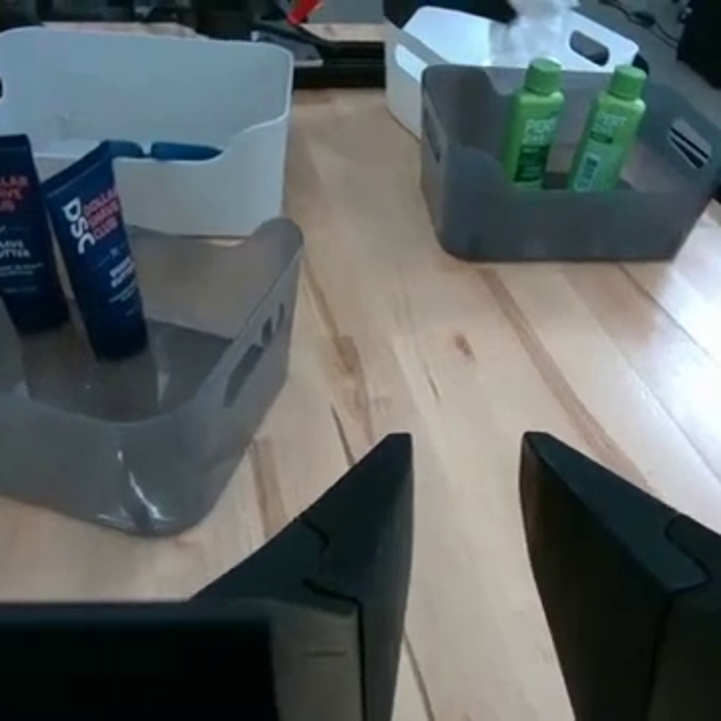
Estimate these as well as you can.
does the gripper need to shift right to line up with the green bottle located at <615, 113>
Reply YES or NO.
YES

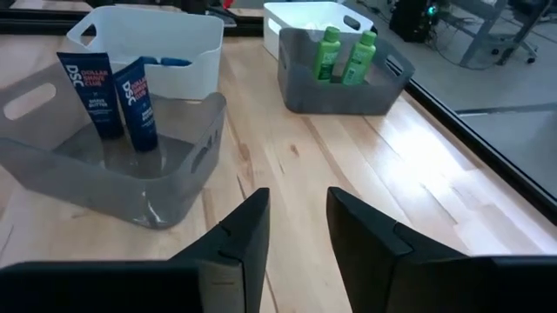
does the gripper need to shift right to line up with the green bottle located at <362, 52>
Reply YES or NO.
YES

